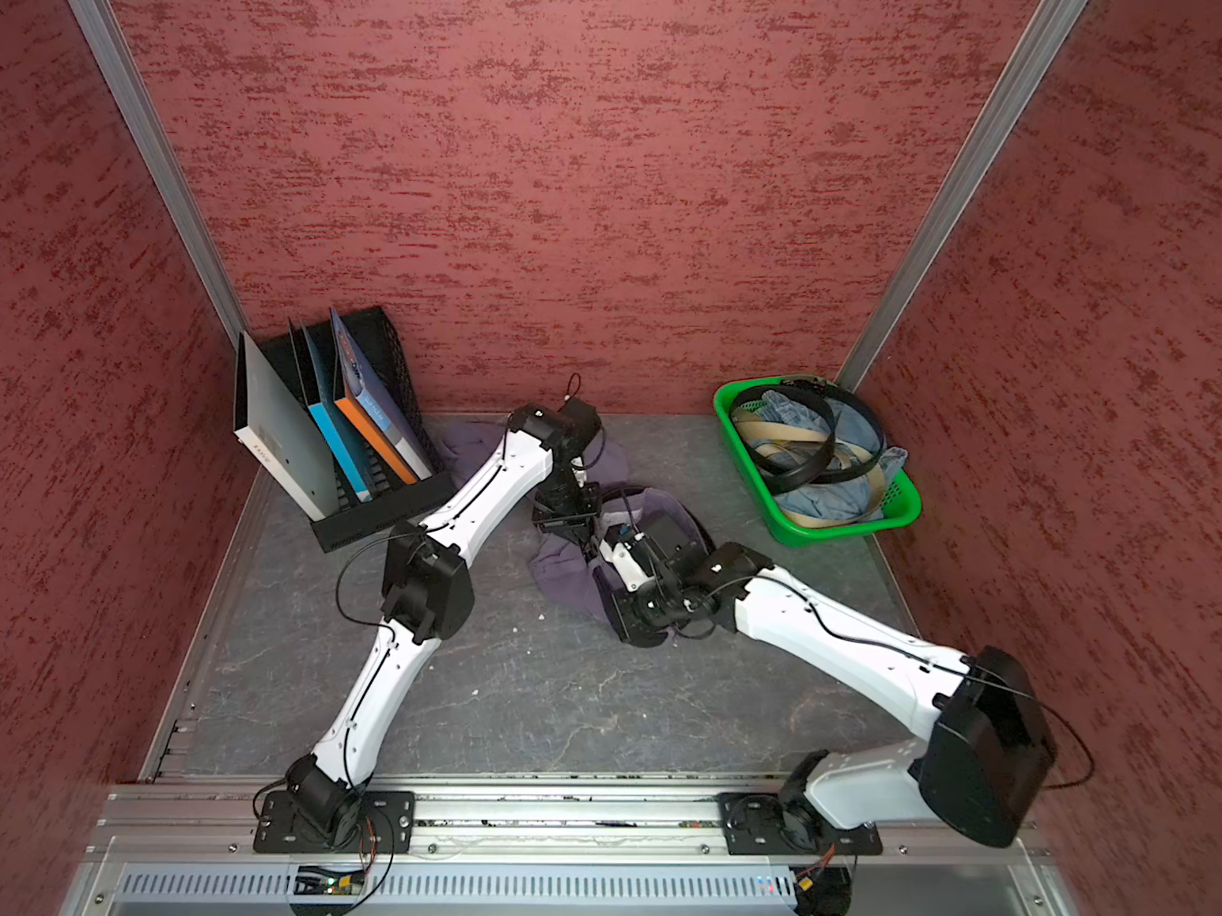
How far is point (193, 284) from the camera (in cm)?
96.5
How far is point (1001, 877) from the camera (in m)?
0.738
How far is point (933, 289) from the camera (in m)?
0.954
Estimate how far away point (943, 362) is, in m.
0.929
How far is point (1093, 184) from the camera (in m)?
0.685
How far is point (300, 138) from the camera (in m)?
0.834
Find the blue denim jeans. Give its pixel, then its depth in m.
(841, 440), 1.033 m
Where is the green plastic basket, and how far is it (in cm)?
(815, 464), 97.7 cm
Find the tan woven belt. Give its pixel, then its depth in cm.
(750, 422), 114.3 cm
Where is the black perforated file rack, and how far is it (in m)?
(368, 441), 0.914 m
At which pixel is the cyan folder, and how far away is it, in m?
(319, 396), 0.822 m
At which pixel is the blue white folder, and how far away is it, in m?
(380, 395), 1.100 m
